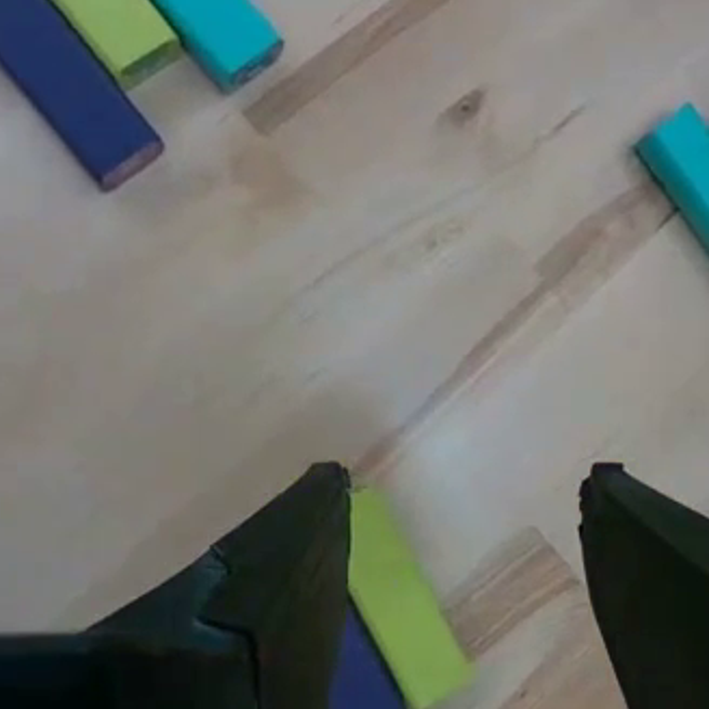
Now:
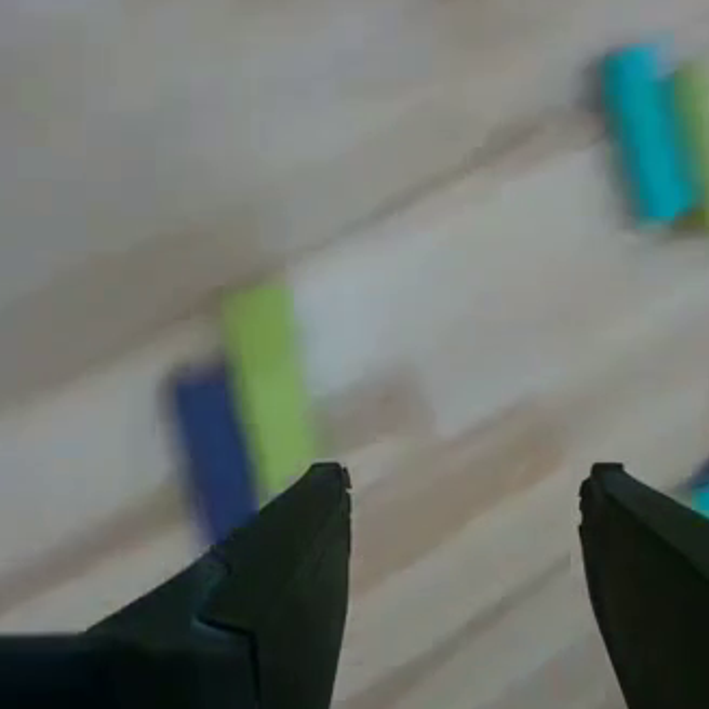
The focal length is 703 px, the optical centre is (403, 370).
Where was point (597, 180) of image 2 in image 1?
[680, 260]
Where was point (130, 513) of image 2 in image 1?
out of view
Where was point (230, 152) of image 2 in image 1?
[286, 356]
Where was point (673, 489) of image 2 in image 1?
out of view
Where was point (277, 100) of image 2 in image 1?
[321, 289]
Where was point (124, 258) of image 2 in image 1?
[205, 497]
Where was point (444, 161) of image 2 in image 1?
[509, 294]
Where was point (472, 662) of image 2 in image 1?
out of view
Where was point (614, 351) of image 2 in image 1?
out of view
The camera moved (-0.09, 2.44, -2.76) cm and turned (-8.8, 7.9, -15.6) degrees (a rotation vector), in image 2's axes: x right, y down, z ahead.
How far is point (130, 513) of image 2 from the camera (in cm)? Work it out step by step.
Match in image 1: out of view, so can't triangulate
Depth by eye ≈ 26.8 cm
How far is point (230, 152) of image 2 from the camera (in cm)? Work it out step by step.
Match in image 1: (286, 356)
Lens distortion: small
Corrected for the turn = (286, 356) rotated by (8.8, -7.9, 15.6) degrees = (205, 199)
Parallax in y = 199 - 152 = 47 px
Pixels from centre = 199 - 370 = -171 px
Depth = (focal length · move down - pixels from centre · move ahead) / parallax = (703 · 2.44 - (-171) · (-2.76)) / 47 = (1715.32 - 471.96) / 47 = 1243.36 / 47 = 26.5 cm
